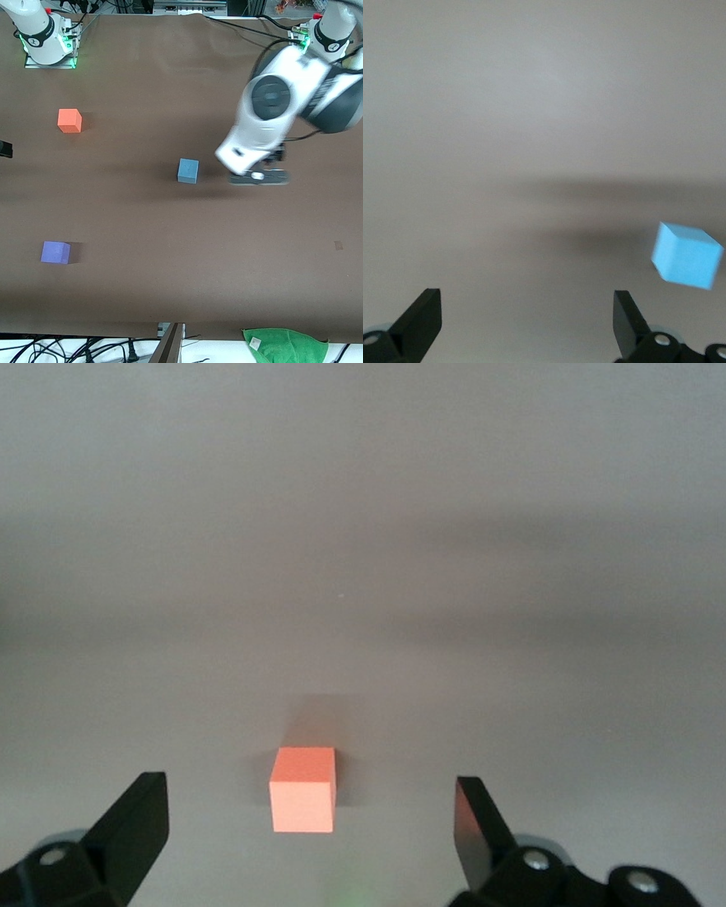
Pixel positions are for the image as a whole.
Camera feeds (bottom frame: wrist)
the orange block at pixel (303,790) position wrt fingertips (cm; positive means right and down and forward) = -3, +16, +31
